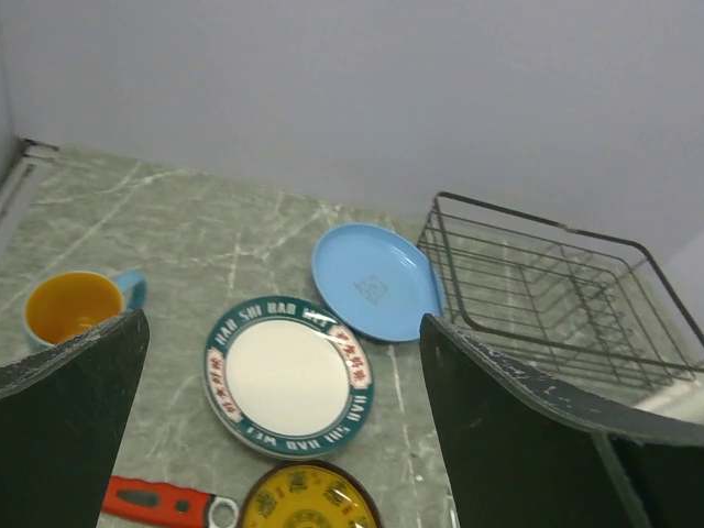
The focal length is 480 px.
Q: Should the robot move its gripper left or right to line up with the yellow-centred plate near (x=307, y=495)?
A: Right
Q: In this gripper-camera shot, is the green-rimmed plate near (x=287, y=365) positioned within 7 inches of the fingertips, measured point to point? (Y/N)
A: N
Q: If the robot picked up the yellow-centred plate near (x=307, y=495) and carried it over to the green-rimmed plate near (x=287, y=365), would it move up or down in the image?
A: Up
